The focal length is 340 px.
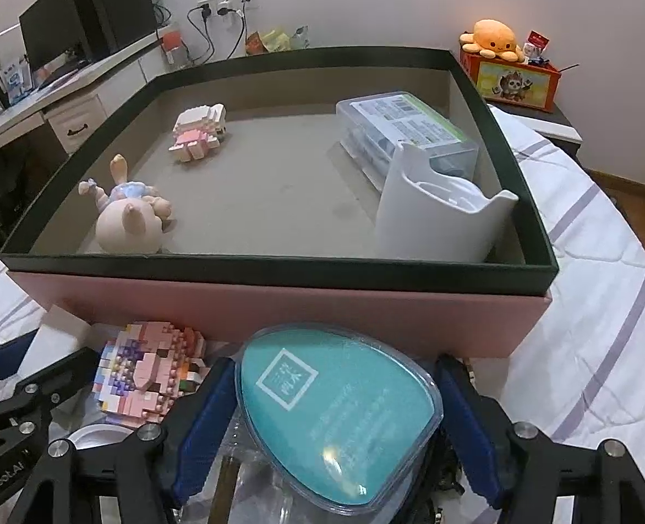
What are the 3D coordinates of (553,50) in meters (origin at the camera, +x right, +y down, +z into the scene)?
(0.843, -0.807, 0.859)

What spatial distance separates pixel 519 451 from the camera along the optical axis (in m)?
0.06

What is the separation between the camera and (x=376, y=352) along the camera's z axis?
104 millimetres

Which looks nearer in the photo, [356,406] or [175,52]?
[356,406]

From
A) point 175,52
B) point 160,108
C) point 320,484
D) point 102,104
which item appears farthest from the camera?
point 175,52

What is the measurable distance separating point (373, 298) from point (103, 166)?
0.797 ft

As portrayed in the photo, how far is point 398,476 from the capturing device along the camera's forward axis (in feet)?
0.26

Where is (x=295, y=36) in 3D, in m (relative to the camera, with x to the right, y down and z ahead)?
(-0.091, -0.721, 0.908)

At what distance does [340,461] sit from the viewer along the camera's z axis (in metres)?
0.08

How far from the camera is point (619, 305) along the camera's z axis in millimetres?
129

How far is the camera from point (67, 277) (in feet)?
0.42

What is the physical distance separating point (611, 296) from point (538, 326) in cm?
5.7

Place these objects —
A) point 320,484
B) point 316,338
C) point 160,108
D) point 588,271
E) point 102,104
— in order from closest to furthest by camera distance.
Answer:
point 320,484 < point 316,338 < point 588,271 < point 160,108 < point 102,104

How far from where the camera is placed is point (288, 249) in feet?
0.58

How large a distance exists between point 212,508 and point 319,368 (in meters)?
0.07

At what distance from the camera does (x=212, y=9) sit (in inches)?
38.85

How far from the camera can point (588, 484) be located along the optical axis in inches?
1.92

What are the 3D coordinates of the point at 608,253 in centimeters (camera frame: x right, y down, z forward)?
(17.2, -0.8, 15.0)

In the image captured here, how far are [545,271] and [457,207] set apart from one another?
4.0 cm

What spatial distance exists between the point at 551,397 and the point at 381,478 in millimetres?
86

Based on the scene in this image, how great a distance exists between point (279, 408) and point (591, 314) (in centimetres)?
15.3

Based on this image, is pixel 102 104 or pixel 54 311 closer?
pixel 54 311

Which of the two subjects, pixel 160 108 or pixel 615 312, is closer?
pixel 615 312
